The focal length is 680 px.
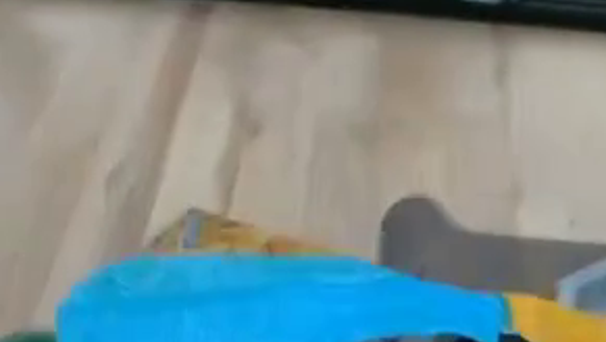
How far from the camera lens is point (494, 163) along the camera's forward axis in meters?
0.468

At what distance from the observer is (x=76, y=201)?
1.471ft

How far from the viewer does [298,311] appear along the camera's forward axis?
0.095m

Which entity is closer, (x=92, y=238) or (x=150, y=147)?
(x=92, y=238)

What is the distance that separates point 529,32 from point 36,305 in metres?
0.435

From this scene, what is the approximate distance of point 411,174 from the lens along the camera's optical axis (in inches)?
18.19

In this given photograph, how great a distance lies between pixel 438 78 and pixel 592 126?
12.6 cm

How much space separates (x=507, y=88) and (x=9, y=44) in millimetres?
378

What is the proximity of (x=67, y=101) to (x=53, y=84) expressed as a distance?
0.92 inches

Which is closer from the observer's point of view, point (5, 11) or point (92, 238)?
point (92, 238)

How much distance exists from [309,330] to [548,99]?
18.53 inches

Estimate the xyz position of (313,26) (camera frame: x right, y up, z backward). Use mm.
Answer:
(12, 118, -580)

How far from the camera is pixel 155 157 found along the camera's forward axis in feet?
1.559

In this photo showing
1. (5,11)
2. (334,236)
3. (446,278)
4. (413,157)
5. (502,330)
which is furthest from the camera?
(5,11)

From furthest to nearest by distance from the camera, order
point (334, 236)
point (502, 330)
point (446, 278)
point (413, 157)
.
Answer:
1. point (413, 157)
2. point (334, 236)
3. point (446, 278)
4. point (502, 330)

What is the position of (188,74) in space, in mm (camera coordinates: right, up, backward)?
(-82, 71, -536)

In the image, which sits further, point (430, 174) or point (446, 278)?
point (430, 174)

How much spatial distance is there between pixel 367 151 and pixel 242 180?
0.290ft

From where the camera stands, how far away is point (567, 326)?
11.4 centimetres

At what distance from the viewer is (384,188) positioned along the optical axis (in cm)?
45.2

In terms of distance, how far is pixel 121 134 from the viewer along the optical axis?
49.0cm

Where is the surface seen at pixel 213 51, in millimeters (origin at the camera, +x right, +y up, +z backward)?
(-65, 91, -554)

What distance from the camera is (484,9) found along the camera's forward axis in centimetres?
58.0
